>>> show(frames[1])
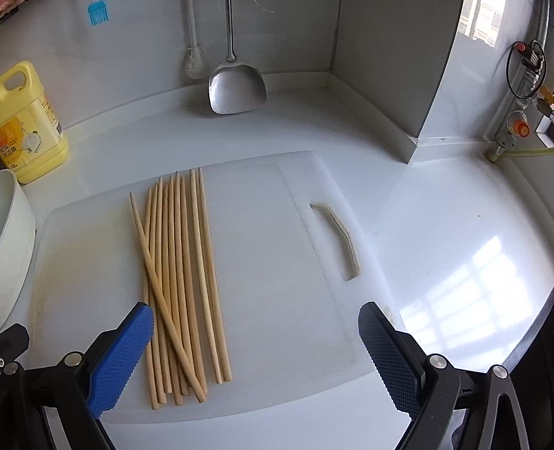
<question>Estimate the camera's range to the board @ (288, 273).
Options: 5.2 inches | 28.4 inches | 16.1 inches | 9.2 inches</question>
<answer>9.2 inches</answer>
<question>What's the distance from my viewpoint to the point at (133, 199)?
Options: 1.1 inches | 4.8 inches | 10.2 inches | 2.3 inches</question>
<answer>10.2 inches</answer>
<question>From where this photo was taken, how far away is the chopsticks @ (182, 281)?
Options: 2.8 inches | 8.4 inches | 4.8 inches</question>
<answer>8.4 inches</answer>
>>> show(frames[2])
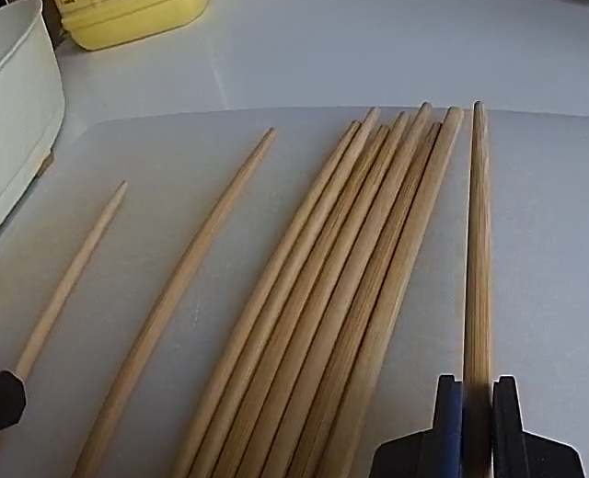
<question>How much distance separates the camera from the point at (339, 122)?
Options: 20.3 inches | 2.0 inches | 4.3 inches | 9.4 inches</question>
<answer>9.4 inches</answer>
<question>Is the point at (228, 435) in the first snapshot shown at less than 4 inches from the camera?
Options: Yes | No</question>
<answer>No</answer>
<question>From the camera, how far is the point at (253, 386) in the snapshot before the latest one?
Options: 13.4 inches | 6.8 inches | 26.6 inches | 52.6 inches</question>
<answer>6.8 inches</answer>
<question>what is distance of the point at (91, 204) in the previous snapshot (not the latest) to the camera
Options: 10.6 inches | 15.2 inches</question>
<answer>10.6 inches</answer>
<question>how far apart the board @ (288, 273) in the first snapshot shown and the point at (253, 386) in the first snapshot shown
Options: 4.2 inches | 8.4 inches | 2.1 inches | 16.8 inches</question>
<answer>4.2 inches</answer>
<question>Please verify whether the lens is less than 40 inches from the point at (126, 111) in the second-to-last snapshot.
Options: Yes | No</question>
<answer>Yes</answer>
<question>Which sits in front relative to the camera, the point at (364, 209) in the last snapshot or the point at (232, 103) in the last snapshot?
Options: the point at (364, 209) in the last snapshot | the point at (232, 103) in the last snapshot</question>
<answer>the point at (364, 209) in the last snapshot</answer>
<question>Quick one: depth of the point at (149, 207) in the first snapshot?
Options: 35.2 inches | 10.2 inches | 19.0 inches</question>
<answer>10.2 inches</answer>
